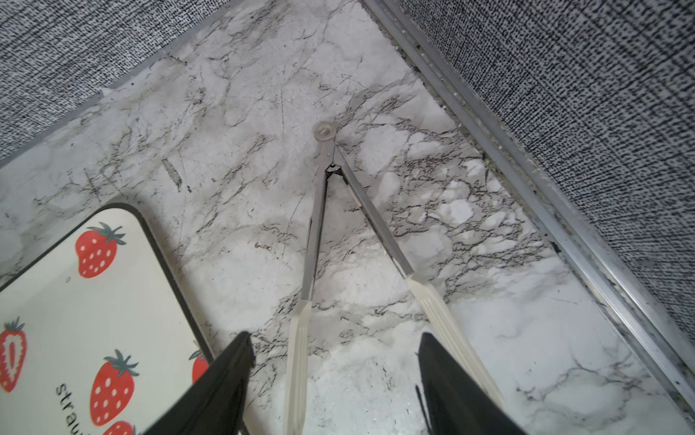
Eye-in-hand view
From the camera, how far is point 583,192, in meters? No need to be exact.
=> around 0.25 meters
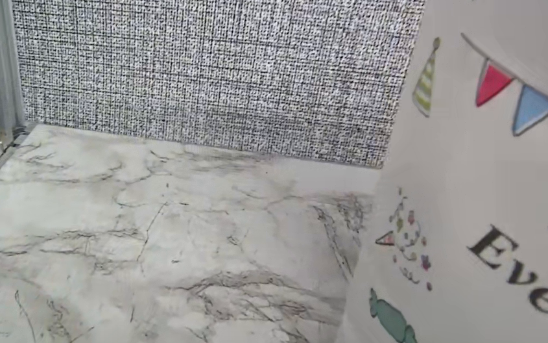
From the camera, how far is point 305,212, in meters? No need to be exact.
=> around 0.44 meters
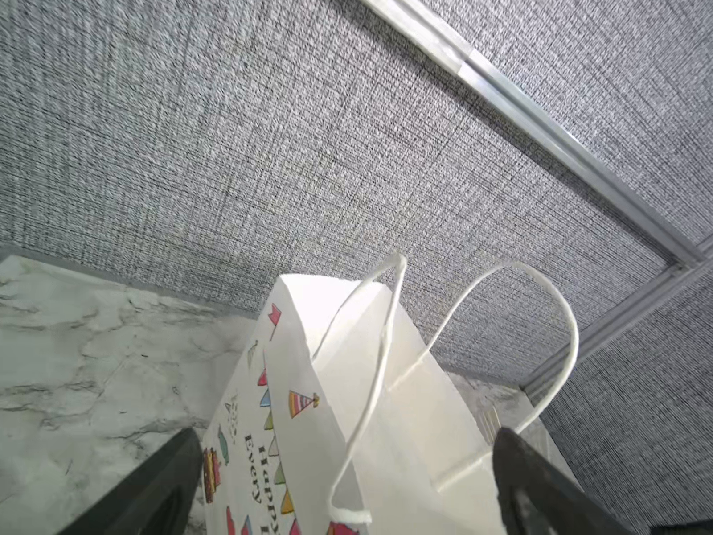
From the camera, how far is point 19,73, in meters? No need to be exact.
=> around 0.31 meters
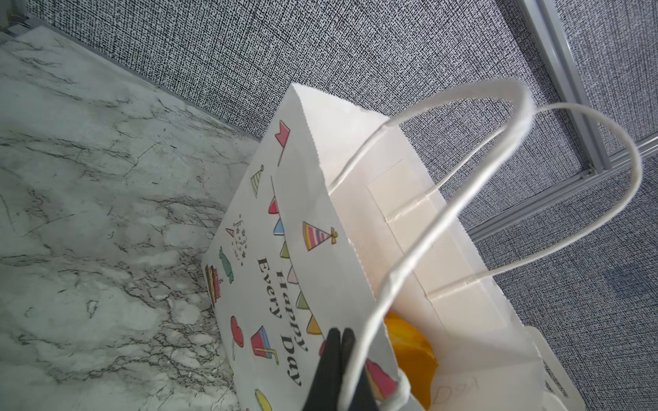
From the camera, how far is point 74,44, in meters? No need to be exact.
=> around 0.33 meters
